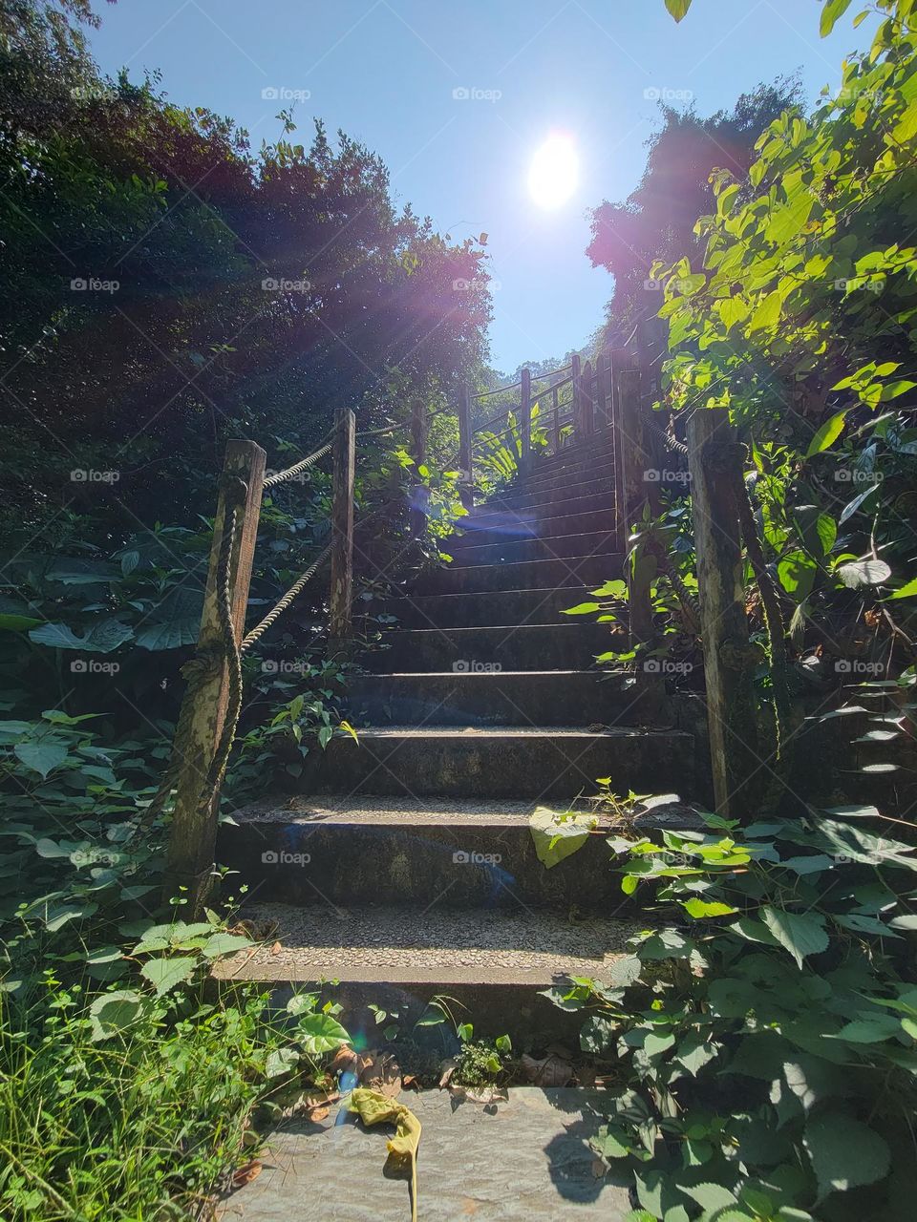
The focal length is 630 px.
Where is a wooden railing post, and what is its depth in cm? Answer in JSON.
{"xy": [215, 684], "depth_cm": 149.3}
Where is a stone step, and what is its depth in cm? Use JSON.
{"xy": [435, 957], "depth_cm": 137.0}
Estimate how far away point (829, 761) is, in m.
1.433
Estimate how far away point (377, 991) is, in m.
1.270
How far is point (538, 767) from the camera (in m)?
1.896
